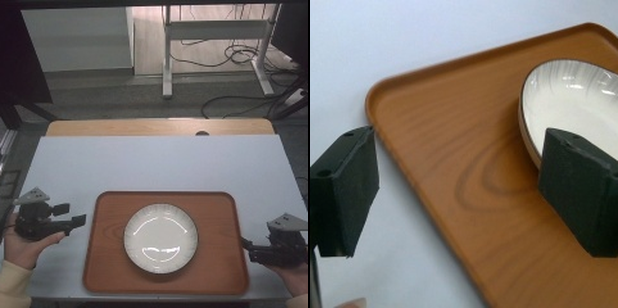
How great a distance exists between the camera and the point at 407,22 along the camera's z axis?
0.295 meters

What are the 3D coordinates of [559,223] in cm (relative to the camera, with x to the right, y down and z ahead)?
(7.5, 5.5, 22.7)

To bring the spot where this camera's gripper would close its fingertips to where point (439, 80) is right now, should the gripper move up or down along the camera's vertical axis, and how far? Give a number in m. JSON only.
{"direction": "up", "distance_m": 0.065}

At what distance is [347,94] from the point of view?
22.0 centimetres

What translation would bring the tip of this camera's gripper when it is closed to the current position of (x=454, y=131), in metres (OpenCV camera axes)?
(-0.004, -0.015, 0.130)

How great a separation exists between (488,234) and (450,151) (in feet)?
0.233

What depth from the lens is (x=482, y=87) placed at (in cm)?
27.7

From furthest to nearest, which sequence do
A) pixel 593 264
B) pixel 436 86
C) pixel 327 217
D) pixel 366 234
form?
1. pixel 436 86
2. pixel 593 264
3. pixel 366 234
4. pixel 327 217

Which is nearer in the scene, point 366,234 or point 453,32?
point 366,234

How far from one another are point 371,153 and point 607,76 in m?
0.290

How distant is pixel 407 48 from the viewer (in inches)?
10.75

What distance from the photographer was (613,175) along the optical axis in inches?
3.14

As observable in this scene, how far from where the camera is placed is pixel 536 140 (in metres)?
0.262

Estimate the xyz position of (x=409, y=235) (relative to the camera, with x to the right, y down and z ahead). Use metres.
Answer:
(-0.036, 0.053, 0.180)

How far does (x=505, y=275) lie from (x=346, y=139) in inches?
5.77

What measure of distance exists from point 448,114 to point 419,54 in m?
0.078

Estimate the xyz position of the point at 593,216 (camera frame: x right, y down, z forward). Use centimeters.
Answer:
(3.7, 1.8, 8.4)

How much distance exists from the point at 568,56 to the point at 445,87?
0.188 meters

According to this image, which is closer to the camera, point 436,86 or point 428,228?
point 428,228

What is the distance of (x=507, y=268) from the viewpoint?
0.631ft

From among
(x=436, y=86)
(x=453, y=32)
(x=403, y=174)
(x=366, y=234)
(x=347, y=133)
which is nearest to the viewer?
(x=347, y=133)

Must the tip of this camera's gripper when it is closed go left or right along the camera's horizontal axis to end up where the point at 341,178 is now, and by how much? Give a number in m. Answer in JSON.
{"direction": "left", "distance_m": 0.029}

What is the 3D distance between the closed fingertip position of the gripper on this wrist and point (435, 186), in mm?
102

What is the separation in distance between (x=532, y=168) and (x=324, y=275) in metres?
0.177

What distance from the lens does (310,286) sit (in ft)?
0.154

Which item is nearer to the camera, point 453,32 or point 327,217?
point 327,217

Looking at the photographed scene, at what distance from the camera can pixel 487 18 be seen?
0.351 m
